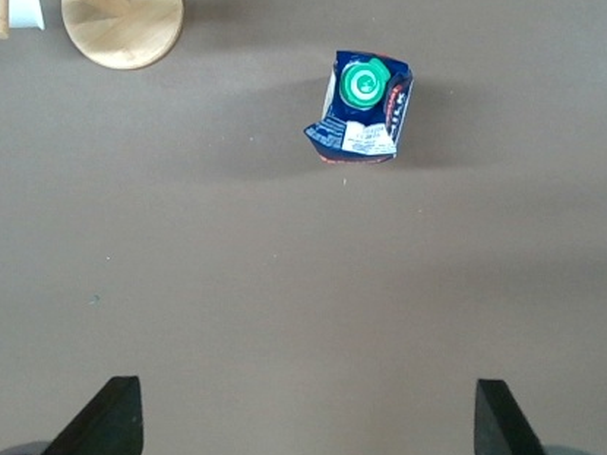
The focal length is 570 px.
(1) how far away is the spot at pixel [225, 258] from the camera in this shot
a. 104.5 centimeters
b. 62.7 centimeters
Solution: b. 62.7 centimeters
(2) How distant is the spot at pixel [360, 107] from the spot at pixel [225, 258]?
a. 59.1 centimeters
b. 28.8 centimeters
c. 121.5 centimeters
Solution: b. 28.8 centimeters
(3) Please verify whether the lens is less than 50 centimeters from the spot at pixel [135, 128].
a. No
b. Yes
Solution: a. No
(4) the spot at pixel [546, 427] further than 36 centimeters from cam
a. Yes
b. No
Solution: a. Yes
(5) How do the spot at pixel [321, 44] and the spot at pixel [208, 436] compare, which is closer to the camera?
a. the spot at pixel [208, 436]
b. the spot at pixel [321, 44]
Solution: b. the spot at pixel [321, 44]
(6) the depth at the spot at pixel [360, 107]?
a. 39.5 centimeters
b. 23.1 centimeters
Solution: a. 39.5 centimeters
